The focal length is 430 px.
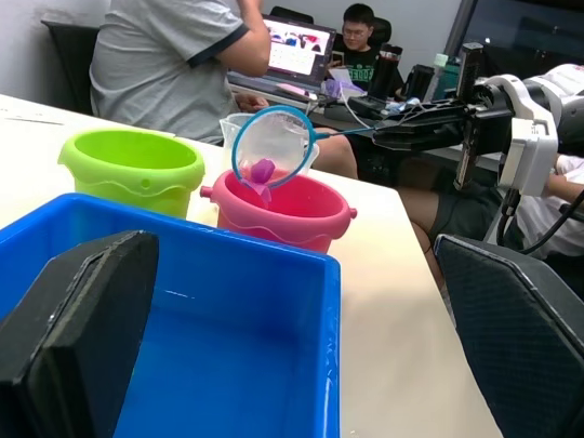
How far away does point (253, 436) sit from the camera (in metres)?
0.232

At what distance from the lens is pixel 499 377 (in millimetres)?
75

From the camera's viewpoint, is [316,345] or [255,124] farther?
[255,124]

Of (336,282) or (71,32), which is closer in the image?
(336,282)

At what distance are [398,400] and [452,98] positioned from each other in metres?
0.244

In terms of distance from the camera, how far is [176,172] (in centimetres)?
33.8

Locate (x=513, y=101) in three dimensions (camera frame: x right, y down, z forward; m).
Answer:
(0.164, -0.088, 0.317)

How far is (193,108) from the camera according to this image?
104.3 centimetres

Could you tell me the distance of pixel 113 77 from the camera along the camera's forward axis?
3.309 feet

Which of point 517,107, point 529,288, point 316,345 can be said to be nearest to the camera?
point 529,288

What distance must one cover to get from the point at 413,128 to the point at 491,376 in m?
0.295

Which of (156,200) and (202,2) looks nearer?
(156,200)

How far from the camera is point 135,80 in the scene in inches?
39.56

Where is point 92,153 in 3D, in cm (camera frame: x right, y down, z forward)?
(-18.1, -6.0, 38.0)

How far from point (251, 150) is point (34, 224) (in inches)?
7.28

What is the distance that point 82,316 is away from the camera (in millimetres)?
61

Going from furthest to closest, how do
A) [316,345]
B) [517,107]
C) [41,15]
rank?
[41,15] > [517,107] > [316,345]

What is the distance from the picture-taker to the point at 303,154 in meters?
0.377

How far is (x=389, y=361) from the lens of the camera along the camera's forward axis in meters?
0.346

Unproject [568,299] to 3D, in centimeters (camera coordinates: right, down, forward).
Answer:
(4.4, 1.3, 6.8)

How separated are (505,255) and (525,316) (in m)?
0.014

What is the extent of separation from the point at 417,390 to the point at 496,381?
271 mm

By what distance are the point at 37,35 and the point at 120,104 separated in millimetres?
216
